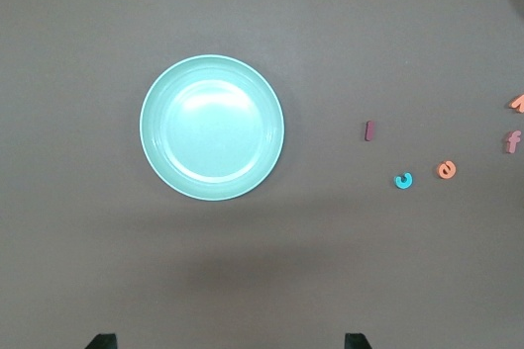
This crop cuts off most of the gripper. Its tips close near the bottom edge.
For the fingertips to be even with the plate near (x=210, y=119), the arm must advance 15.4 inches.
To grasp the plate near (x=210, y=119), the jaws have to slide left.
For the arm to point straight at the plate near (x=210, y=119), its up/down shift in the gripper's own frame is 5.5 inches up.
